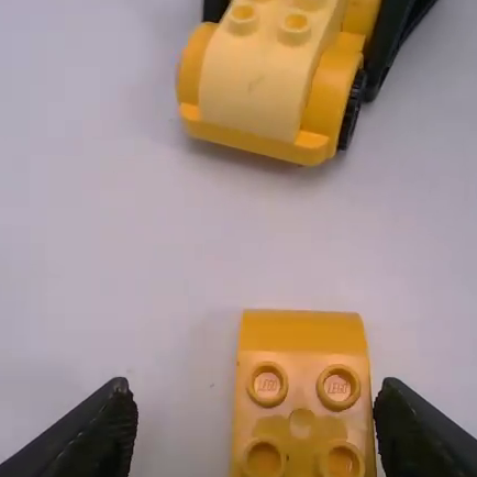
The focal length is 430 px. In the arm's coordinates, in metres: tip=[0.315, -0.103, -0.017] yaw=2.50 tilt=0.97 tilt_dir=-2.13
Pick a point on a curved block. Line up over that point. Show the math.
Curved block: at (301, 422)
Spot straight below the gripper: (253, 403)
Offset right in the picture ≈ 0.010 m
Offset up in the picture ≈ -0.004 m
Picture right, in the arm's axes = (cos(yaw), sin(yaw)) = (cos(2.50), sin(2.50)) = (-0.801, 0.598)
Picture up, in the arm's axes = (-sin(yaw), cos(yaw)) = (-0.598, -0.801)
Move = offset right × picture right + offset up × picture up = 0.010 × (-0.801, 0.598) + (-0.004) × (-0.598, -0.801) = (-0.006, 0.009) m
New position = tip + move = (0.315, -0.103) + (-0.006, 0.009) = (0.309, -0.094) m
Length of the move = √((-0.006)² + 0.009²) = 0.011 m
Lined up to begin with (within 0.02 m)? 0.011 < 0.02, so yes
